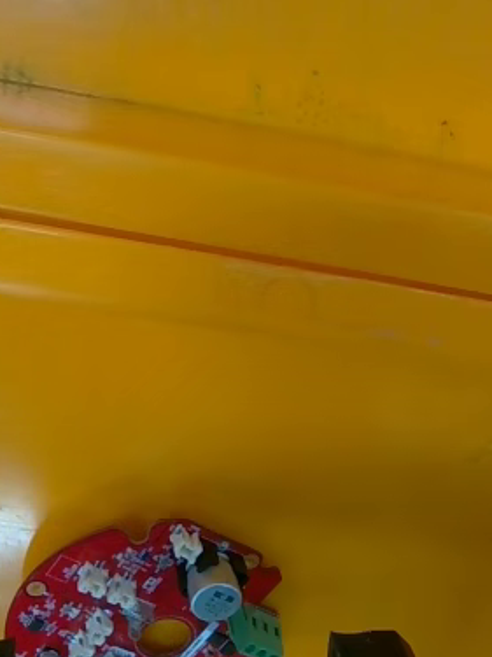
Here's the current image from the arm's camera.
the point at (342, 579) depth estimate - 241 mm
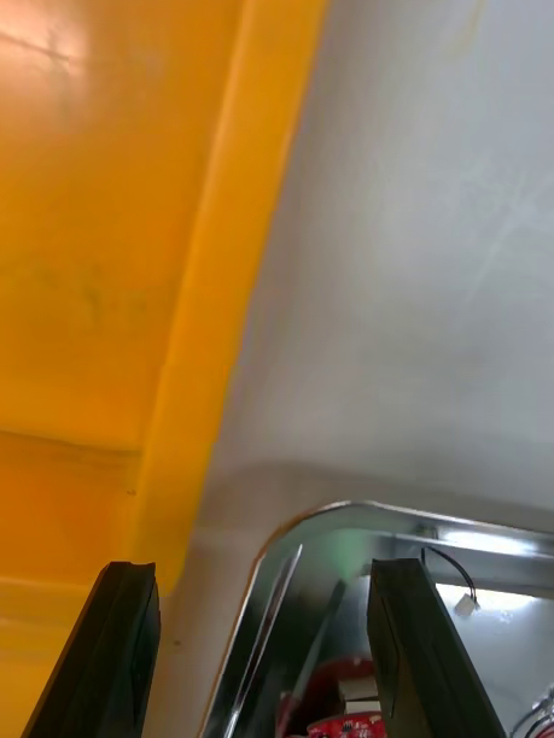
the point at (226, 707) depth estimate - 233 mm
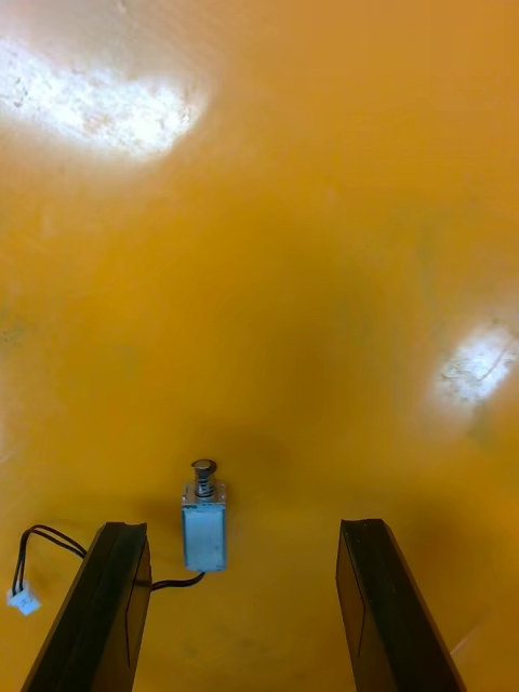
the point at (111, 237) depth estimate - 93 mm
